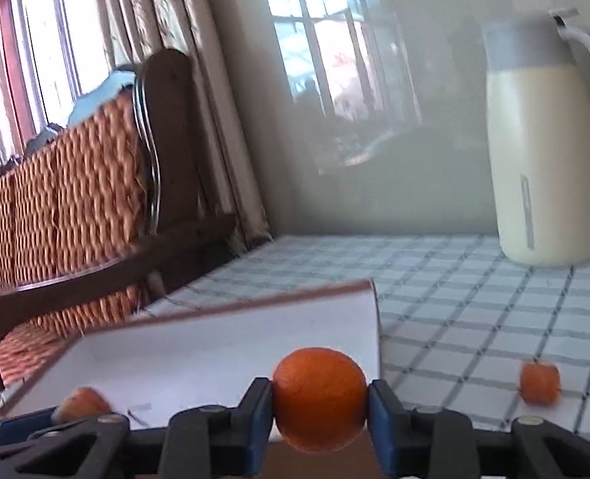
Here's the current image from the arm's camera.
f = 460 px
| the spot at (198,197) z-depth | 34 inches |
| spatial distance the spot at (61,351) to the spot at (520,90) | 22 inches |
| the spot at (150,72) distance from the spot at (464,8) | 21 inches |
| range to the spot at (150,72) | 31 inches |
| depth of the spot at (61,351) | 18 inches |
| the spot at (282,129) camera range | 33 inches |
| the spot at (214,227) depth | 33 inches |
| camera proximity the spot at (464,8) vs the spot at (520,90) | the spot at (520,90) |
